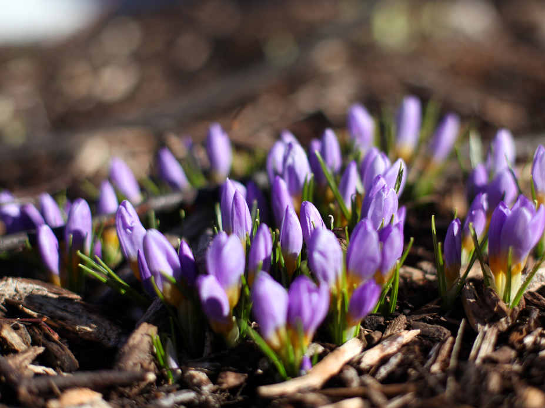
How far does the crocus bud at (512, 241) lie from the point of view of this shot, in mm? 285 mm.
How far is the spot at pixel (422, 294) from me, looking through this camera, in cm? 33.3 cm.
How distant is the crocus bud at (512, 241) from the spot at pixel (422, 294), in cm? 6.9 cm.
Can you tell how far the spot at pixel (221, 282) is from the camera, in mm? 274 mm.
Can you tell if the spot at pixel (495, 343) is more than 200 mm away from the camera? Yes.
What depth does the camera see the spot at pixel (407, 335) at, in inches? 11.6 in.
